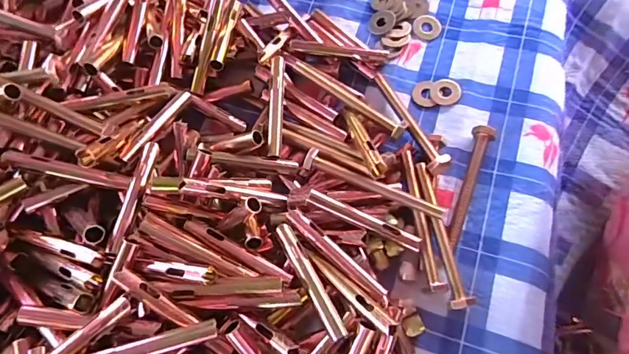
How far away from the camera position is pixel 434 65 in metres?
0.37

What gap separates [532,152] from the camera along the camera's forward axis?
330 millimetres

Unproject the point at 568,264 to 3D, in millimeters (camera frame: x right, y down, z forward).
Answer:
(241, 83, 406)

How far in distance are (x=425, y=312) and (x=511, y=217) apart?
3.70 inches

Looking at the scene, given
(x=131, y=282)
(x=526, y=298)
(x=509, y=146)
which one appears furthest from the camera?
(x=509, y=146)

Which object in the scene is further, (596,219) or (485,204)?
(596,219)

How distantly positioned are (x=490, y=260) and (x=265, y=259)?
0.16 m

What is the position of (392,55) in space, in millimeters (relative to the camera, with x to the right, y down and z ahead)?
(69, -107, 380)

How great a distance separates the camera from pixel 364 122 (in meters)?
0.35

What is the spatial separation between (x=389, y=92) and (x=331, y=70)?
56mm

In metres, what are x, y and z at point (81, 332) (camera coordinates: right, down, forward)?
(-0.131, 0.087, 0.241)

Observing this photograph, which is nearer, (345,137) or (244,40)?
(345,137)

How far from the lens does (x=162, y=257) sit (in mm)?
281

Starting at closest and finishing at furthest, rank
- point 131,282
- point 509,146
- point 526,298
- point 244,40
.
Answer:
point 131,282 → point 526,298 → point 509,146 → point 244,40

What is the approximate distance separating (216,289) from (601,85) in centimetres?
40.0

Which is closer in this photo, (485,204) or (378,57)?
(485,204)

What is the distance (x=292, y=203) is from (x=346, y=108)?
9.2 centimetres

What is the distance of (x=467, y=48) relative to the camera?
14.78 inches

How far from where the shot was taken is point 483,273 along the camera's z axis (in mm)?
302

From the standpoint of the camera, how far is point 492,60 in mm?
366

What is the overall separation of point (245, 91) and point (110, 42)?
115mm

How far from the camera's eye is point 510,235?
1.012ft

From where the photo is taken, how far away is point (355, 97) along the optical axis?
1.130 ft
